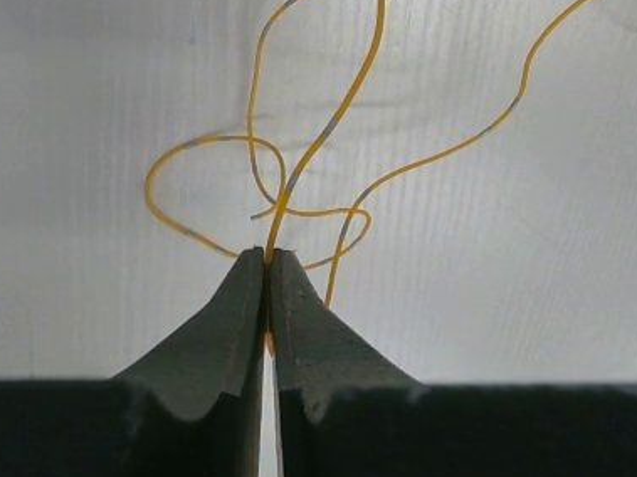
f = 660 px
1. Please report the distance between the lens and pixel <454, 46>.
21.6 centimeters
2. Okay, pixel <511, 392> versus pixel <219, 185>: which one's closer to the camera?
pixel <511, 392>
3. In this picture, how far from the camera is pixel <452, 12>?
21.0 centimeters
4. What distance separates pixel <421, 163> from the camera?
23.5 centimeters
